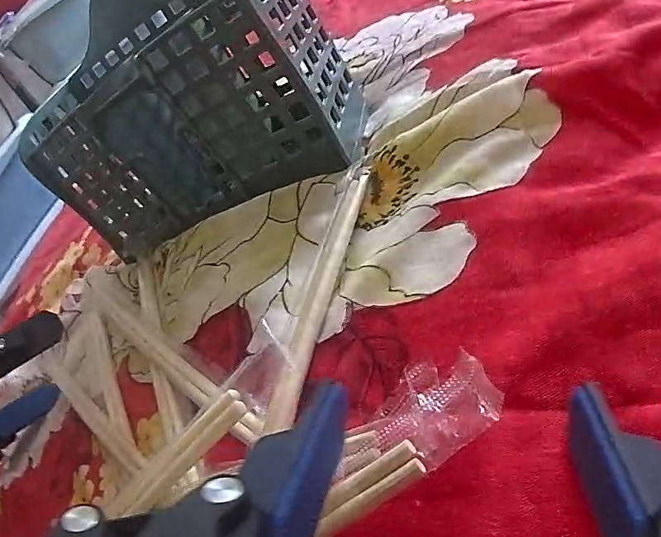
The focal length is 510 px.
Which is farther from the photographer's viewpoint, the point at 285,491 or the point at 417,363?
the point at 417,363

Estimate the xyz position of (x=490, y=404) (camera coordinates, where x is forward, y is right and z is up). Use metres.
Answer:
(0.126, 0.041, -0.036)

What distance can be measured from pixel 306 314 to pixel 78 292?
8.95 inches

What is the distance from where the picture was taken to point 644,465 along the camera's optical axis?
0.073 metres

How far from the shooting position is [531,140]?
0.176m

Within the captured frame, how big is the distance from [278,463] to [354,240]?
125 millimetres

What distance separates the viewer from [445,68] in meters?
0.247

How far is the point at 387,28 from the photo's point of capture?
33.1 cm

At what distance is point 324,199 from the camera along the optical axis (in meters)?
0.227

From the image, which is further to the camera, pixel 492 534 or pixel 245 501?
pixel 492 534

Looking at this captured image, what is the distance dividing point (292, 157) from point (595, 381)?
0.171 m

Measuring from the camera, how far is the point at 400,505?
12.4 cm

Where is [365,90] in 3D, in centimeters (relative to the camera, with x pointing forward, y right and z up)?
(28.5, 1.7, 10.4)

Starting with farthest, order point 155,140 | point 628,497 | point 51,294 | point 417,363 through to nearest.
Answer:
point 51,294 > point 155,140 > point 417,363 > point 628,497

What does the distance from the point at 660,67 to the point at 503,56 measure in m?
0.078

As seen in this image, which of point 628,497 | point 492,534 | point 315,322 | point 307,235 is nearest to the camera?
point 628,497

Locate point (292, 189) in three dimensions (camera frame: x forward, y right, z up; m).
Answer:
(0.237, -0.019, 0.036)

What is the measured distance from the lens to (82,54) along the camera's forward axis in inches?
33.83

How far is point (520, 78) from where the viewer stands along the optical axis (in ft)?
0.611

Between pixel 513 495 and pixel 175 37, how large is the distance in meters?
0.210

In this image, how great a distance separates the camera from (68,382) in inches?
10.60

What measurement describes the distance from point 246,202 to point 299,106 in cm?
5.7

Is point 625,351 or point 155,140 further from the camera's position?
point 155,140
